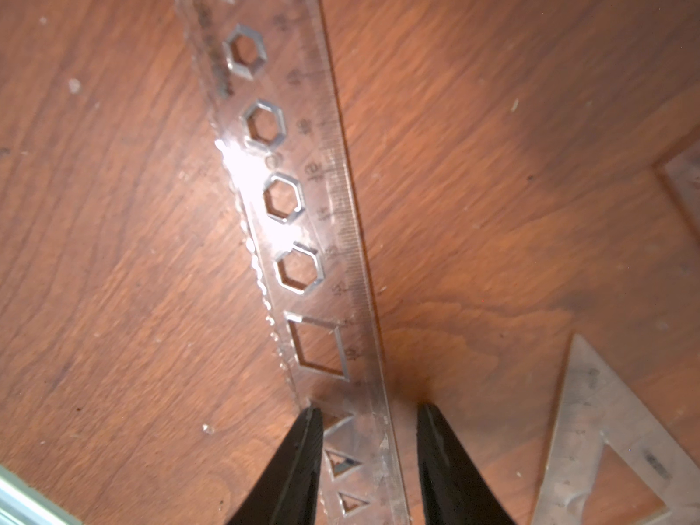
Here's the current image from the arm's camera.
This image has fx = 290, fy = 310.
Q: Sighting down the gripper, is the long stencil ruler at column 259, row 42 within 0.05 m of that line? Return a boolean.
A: False
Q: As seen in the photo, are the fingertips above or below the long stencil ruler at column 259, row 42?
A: Below
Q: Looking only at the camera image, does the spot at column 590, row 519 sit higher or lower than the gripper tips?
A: Lower
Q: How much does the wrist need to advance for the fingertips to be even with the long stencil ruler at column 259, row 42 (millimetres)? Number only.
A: 17
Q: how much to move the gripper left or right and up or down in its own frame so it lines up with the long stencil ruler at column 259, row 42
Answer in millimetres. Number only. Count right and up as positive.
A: -27, 99
